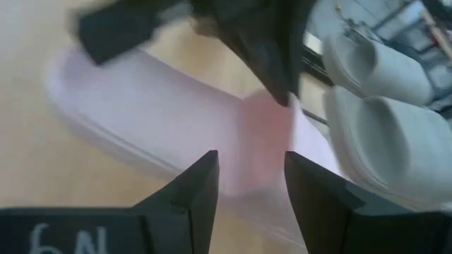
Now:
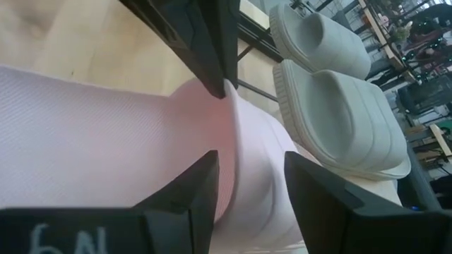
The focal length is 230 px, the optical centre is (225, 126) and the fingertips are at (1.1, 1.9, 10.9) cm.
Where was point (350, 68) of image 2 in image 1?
[407, 95]
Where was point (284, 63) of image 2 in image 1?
[335, 89]
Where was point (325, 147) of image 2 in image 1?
[377, 172]
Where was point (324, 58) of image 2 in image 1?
[377, 85]
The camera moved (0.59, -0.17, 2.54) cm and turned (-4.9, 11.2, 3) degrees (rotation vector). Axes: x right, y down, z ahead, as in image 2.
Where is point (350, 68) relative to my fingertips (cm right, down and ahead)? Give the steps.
Match in image 1: (407, 95)
Lens distortion: small
Without the rotation = (407, 95) rotated by (4.9, -11.2, -3) degrees = (343, 72)
Disparity in x = 343 - 350 = -7 px, too small to triangulate
Estimated depth ~ 26.9 cm
Right of the camera ~ 14.8 cm
Down from the camera ~ -6.8 cm
From the fingertips = (right, down, depth) - fingertips = (14.8, -6.8, 26.9) - (1.1, 1.9, 10.9) = (13.7, -8.7, 16.0) cm
Would the fingertips close on that exact spot? no
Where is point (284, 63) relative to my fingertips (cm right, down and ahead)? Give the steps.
Match in image 1: (335, 89)
Lens distortion: small
Without the rotation = (335, 89) rotated by (4.9, -11.2, -3) degrees = (283, 67)
Disparity in y = 67 - 63 = 4 px, too small to triangulate
Estimated depth ~ 20.7 cm
Right of the camera = (x - centre x) * depth / focal length = (284 - 225) * 20.7 / 230 = 5.3 cm
Down from the camera = (y - centre y) * depth / focal length = (63 - 126) * 20.7 / 230 = -5.7 cm
From the fingertips = (right, down, depth) - fingertips = (5.3, -5.7, 20.7) - (1.1, 1.9, 10.9) = (4.2, -7.6, 9.8) cm
Would the fingertips close on that exact spot? no
